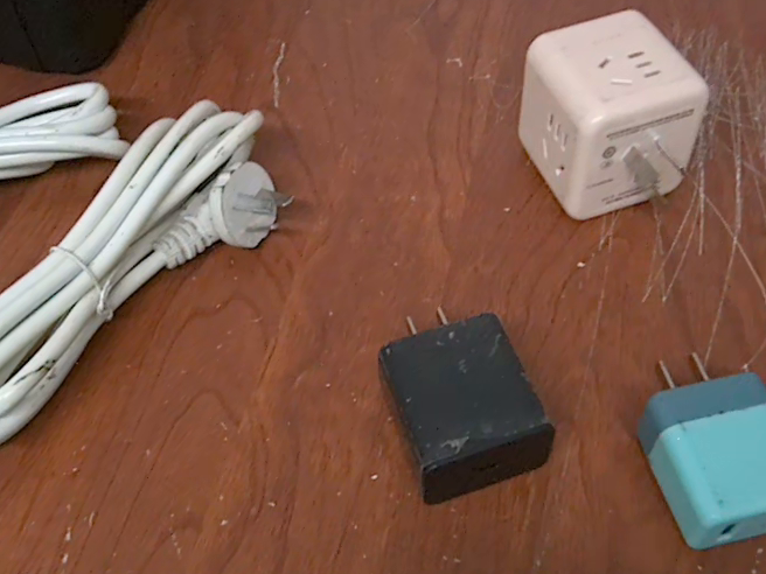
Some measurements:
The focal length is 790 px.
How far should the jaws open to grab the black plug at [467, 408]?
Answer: About 4.7 cm.
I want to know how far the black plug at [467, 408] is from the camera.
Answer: About 26.5 cm.
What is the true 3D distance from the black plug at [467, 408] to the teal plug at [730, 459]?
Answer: About 8.7 cm.
